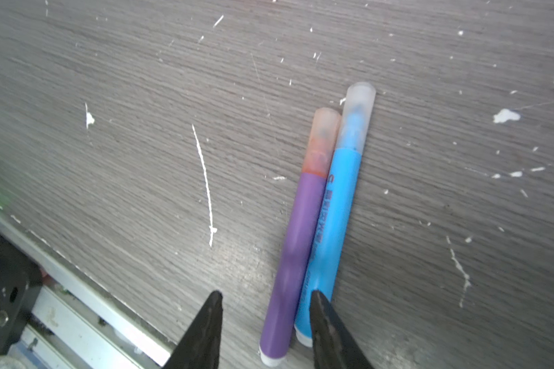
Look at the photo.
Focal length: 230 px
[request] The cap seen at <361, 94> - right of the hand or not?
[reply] Yes.
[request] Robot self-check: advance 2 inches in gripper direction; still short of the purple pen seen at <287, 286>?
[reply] No.
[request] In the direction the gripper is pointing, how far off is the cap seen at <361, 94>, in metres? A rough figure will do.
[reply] 0.07 metres.
